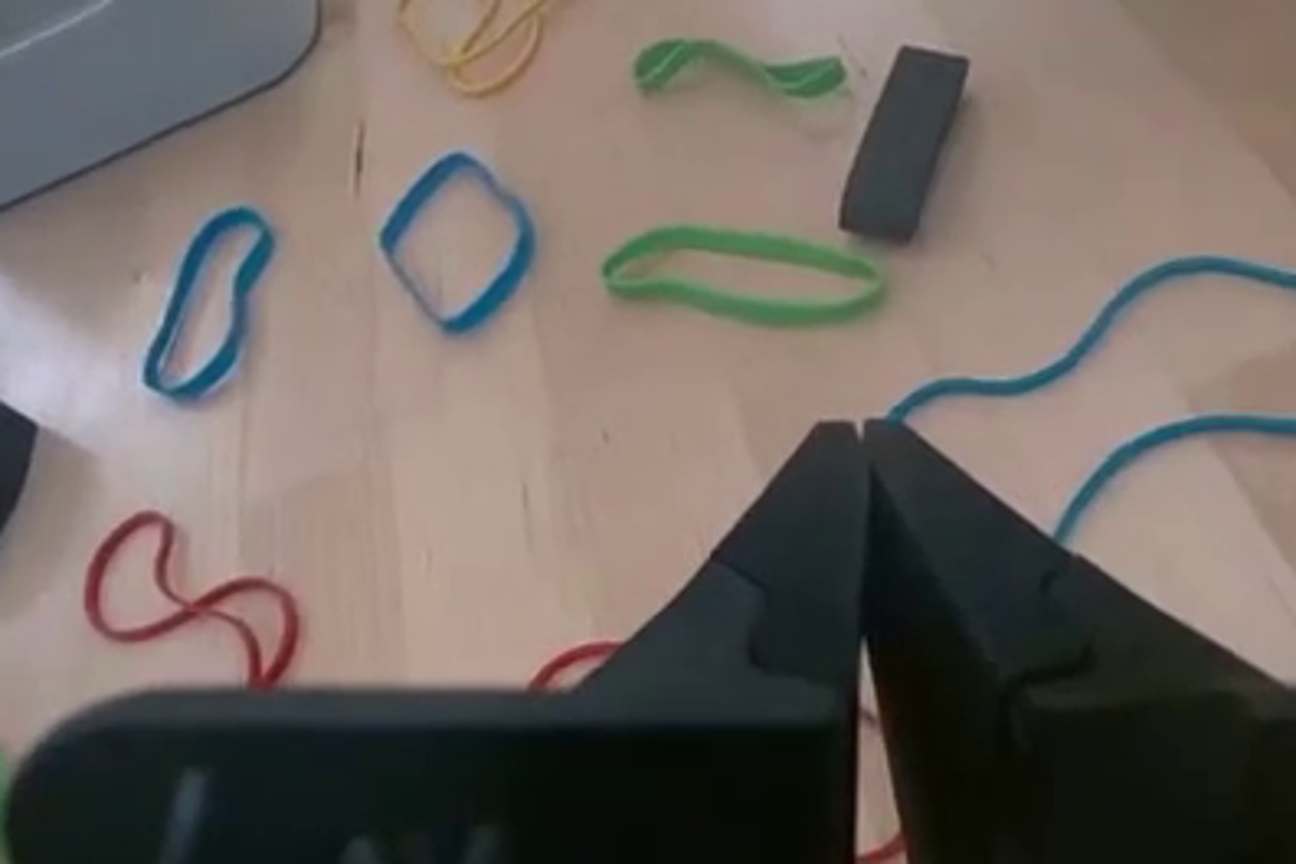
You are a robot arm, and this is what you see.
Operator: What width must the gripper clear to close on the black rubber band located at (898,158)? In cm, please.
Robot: 2.1 centimetres
